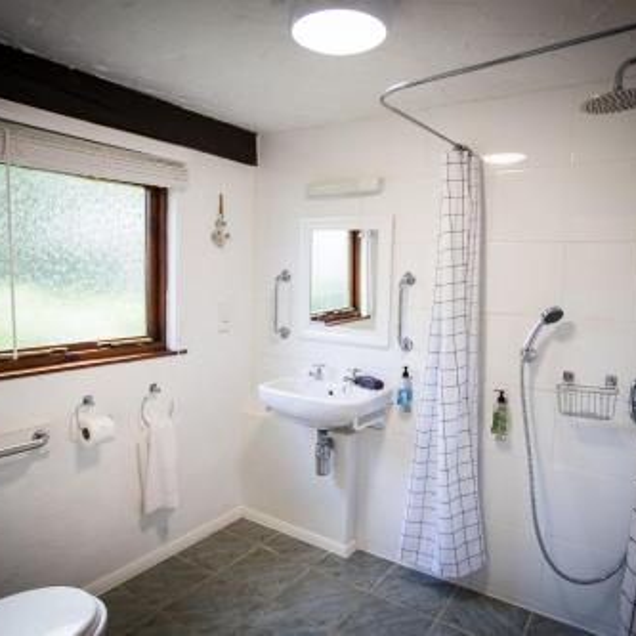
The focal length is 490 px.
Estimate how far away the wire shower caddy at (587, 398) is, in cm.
201.0
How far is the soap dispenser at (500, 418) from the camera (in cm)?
218.2
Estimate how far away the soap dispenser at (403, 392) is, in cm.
244.9
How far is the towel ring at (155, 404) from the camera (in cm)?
241.8
